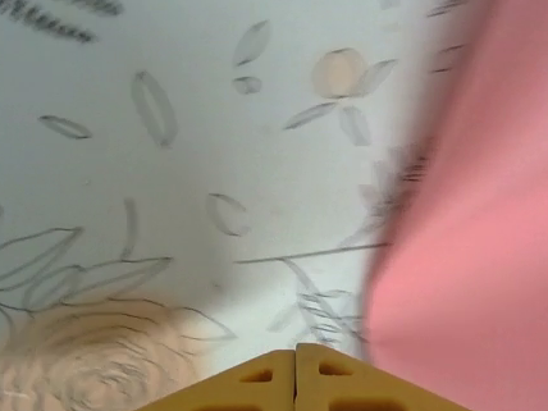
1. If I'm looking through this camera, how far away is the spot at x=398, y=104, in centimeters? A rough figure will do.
10
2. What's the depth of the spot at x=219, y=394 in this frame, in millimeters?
75
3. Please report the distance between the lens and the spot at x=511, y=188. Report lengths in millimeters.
128
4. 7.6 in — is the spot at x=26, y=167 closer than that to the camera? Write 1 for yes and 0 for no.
1
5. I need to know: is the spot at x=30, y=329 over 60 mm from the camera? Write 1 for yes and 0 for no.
1
